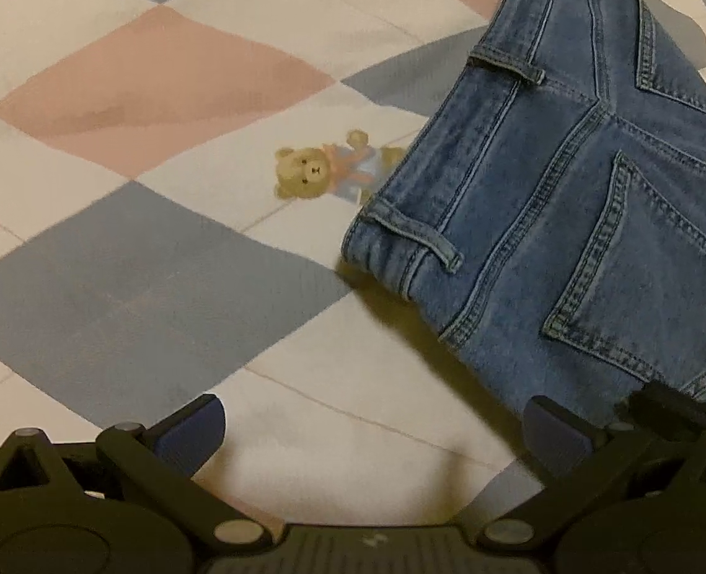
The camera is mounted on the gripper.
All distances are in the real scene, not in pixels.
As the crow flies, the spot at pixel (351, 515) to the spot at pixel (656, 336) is one hundred eighty-one millimetres.
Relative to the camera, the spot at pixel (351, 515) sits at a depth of two hundred millimetres.
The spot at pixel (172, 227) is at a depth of two hundred twenty-four millimetres.
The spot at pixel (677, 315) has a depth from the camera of two hundred thirteen millimetres.
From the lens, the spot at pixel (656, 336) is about two hundred four millimetres away.
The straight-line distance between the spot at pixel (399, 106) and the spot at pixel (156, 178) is one hundred forty-eight millimetres.
